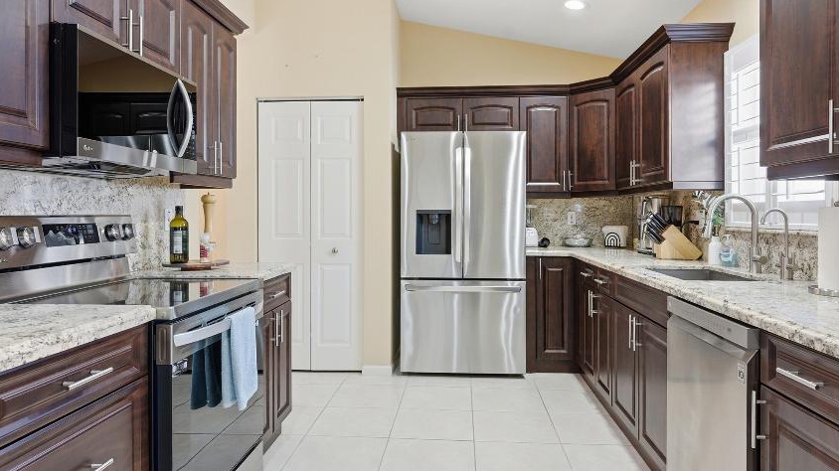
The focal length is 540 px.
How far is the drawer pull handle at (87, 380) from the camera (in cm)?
127.4
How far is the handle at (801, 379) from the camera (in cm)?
129.0
